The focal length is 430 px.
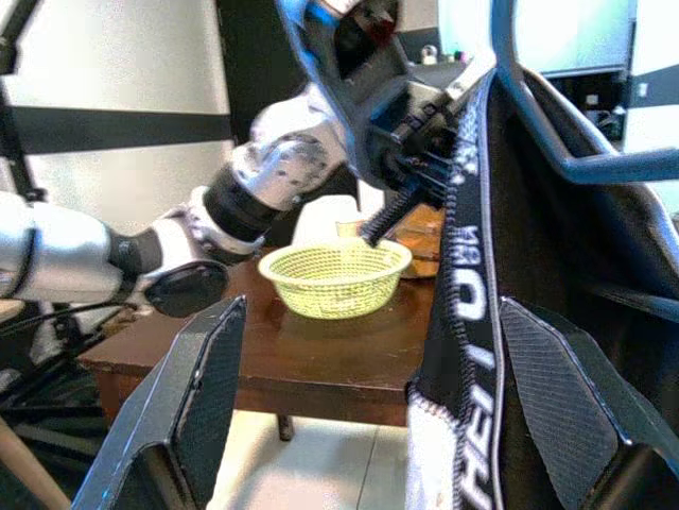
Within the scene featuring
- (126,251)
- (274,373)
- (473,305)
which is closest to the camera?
(473,305)

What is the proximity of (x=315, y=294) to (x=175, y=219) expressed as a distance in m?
0.47

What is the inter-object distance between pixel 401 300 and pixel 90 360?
571mm

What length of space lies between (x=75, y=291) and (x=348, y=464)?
0.81 m

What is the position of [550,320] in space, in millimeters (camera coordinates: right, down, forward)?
(46, 16, 93)

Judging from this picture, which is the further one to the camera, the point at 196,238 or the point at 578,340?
the point at 196,238

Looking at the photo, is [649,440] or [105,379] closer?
[649,440]

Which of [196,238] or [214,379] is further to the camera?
[196,238]

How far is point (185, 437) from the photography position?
0.07m

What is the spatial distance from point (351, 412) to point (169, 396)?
0.59m

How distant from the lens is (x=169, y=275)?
31.7 cm

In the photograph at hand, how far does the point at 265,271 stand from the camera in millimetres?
841

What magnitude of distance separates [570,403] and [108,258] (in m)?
0.29

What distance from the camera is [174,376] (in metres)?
0.08

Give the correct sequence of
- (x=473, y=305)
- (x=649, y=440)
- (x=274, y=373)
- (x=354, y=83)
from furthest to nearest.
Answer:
(x=274, y=373) → (x=354, y=83) → (x=473, y=305) → (x=649, y=440)

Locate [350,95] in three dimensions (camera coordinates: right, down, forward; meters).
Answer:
(0.006, -0.072, 0.202)

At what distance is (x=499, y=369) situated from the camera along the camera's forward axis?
0.399ft

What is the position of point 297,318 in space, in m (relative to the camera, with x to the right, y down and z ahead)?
(-0.078, 0.137, 0.848)

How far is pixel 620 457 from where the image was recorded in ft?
0.22

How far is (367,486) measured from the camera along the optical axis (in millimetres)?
895

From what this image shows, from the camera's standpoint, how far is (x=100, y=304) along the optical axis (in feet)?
1.02

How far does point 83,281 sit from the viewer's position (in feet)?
0.94

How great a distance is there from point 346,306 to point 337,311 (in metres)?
0.02
